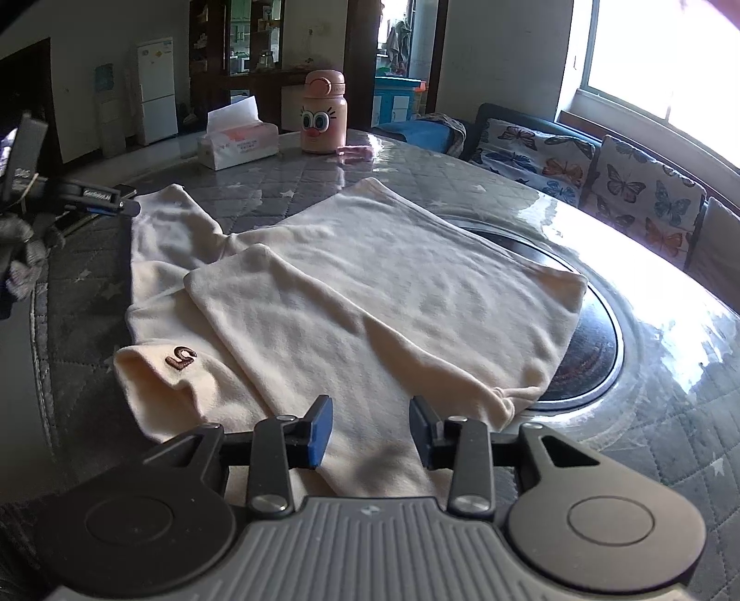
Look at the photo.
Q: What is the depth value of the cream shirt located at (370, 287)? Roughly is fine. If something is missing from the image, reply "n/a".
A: 276 millimeters from the camera.
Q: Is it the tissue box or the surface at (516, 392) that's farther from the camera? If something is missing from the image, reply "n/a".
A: It's the tissue box.
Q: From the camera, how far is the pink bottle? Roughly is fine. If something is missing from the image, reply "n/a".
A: The depth is 503 millimeters.
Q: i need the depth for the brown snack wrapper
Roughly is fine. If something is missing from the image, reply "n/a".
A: n/a
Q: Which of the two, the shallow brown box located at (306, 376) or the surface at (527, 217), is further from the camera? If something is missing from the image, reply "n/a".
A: n/a
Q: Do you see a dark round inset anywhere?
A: Yes
